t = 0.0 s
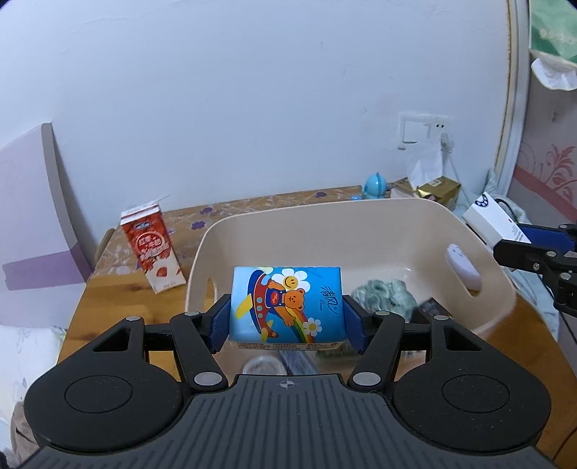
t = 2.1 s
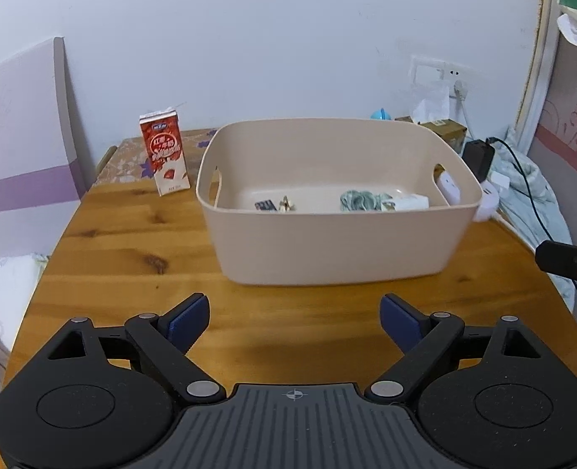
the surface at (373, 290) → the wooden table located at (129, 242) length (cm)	32.1
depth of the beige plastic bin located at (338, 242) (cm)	27.4
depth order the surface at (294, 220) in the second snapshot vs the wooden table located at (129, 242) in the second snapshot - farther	wooden table located at (129, 242) in the second snapshot
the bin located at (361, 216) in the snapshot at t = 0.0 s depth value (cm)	32.2
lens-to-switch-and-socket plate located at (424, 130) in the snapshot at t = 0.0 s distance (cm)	53.8
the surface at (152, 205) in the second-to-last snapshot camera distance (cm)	31.8
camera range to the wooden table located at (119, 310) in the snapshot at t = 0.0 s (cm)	33.5
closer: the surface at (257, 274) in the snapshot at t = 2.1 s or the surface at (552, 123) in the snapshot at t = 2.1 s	surface at (257, 274) in the snapshot at t = 2.1 s
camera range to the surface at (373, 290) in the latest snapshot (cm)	33.3
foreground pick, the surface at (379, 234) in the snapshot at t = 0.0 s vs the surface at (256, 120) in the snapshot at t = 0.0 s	surface at (379, 234) in the snapshot at t = 0.0 s
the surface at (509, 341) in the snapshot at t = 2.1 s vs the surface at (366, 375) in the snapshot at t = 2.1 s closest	surface at (509, 341) in the snapshot at t = 2.1 s
